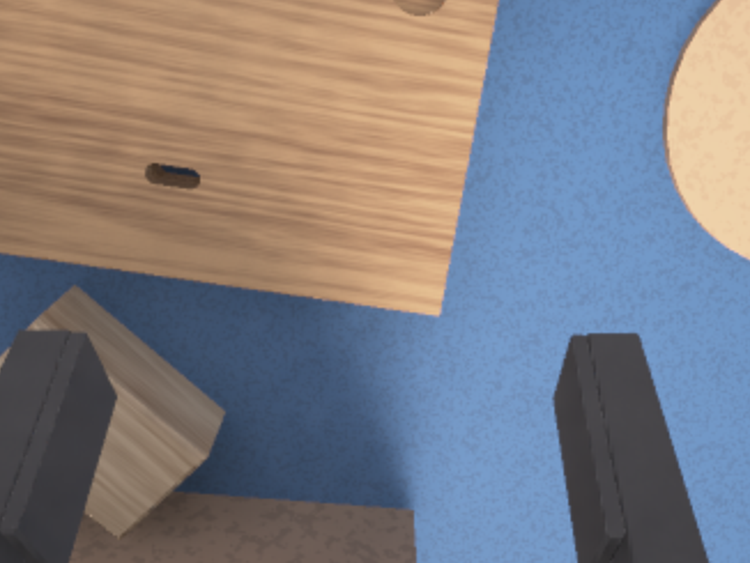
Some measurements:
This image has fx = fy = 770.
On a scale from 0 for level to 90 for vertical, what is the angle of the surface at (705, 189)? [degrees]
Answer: 0
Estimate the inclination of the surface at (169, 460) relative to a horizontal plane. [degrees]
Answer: 0
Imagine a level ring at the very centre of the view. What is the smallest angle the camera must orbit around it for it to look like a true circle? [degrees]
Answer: 20
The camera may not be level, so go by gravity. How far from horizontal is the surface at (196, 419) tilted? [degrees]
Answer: 90
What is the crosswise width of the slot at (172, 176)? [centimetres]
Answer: 0.6
